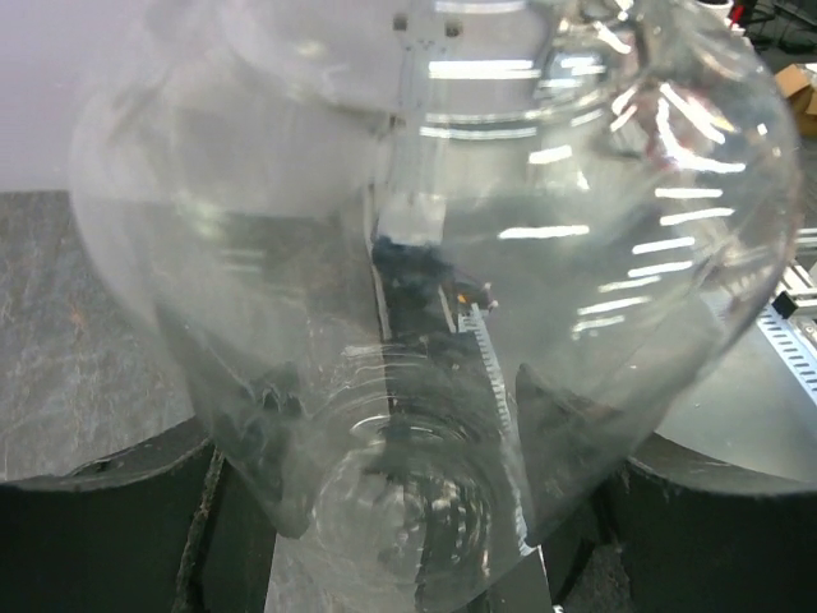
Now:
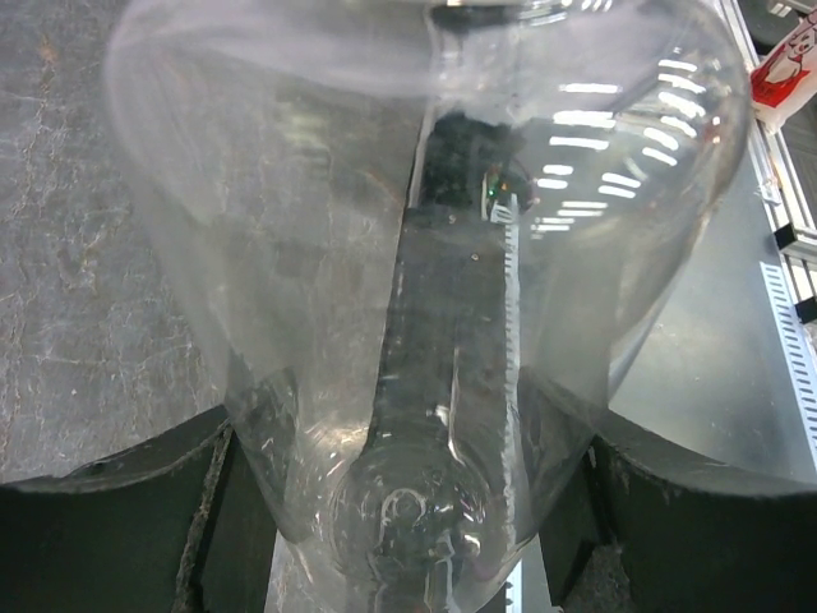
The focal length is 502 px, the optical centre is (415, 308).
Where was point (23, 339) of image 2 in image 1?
hidden
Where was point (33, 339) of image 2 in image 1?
hidden
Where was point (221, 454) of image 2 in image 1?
on the gripper
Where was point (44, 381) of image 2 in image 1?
hidden
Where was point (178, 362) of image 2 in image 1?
hidden
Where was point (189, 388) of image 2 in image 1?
hidden
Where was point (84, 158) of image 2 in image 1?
[117, 391]
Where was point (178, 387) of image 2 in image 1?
hidden
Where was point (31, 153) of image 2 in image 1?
[76, 401]
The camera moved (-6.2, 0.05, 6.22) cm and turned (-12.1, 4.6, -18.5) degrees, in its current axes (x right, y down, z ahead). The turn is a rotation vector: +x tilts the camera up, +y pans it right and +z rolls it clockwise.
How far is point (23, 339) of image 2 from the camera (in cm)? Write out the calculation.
Match in image 1: hidden, so can't triangulate
Depth ≈ 36.4 cm
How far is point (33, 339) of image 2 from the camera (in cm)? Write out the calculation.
Match in image 1: hidden, so can't triangulate
Depth ≈ 36.6 cm
